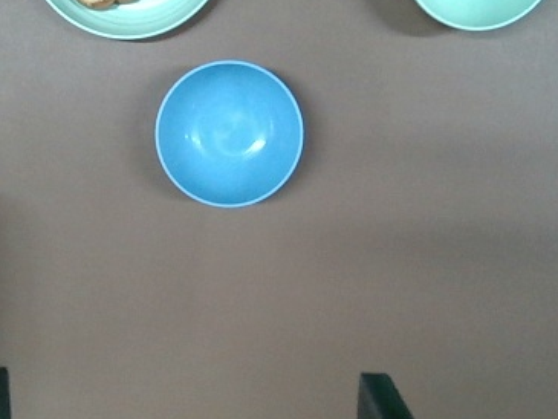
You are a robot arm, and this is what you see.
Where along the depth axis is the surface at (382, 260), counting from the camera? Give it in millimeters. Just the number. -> 626
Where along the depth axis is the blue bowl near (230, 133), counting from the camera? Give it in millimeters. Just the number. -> 584
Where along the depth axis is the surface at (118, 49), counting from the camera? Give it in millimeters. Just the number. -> 569
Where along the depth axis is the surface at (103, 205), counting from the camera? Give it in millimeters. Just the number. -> 602
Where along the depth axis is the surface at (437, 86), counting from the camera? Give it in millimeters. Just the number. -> 590
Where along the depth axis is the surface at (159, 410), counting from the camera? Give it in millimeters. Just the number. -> 653
